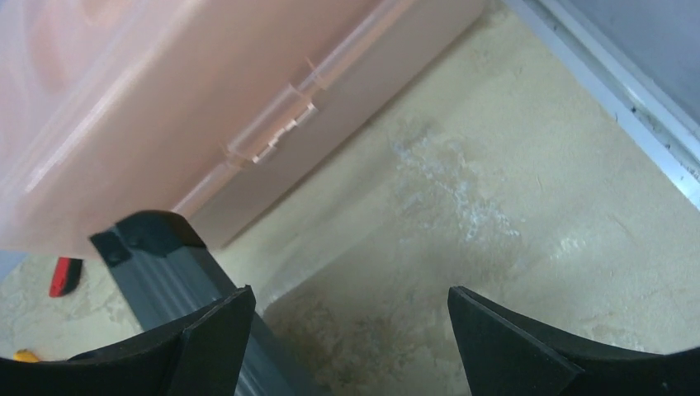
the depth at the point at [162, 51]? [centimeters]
20.2 cm

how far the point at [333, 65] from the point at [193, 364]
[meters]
0.221 m

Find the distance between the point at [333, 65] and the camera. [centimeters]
25.8 cm

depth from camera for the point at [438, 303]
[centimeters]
31.3 cm

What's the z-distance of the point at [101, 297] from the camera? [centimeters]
51.9 cm

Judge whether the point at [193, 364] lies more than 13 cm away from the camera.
nope

